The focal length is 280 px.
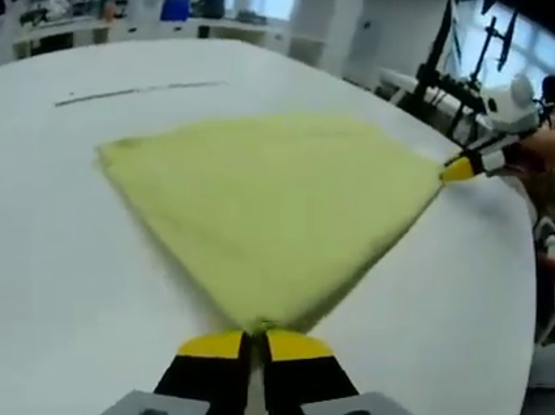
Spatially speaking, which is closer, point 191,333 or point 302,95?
point 191,333

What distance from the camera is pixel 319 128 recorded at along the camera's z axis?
34.5cm

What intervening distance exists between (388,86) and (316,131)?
7.278 ft

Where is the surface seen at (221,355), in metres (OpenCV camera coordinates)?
(-0.018, 0.049, 0.082)

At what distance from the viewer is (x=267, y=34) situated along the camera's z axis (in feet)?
8.32

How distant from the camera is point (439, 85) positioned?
0.67m

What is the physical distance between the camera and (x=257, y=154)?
0.25 metres

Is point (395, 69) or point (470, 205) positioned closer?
point (470, 205)

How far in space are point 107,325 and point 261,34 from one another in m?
3.11

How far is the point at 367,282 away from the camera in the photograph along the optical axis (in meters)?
0.17

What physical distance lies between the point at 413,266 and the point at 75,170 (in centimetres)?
28.3

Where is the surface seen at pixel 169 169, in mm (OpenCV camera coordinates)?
(-86, -31, 208)

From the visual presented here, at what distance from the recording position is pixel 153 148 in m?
0.23

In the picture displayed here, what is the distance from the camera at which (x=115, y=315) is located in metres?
0.11

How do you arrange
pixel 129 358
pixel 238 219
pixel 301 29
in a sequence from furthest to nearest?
pixel 301 29, pixel 238 219, pixel 129 358

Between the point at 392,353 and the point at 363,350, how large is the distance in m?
0.02

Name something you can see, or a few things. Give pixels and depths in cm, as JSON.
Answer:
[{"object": "yellow-green garment", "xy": [274, 205], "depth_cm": 19.6}]

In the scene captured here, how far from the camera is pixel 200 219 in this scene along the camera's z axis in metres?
0.17
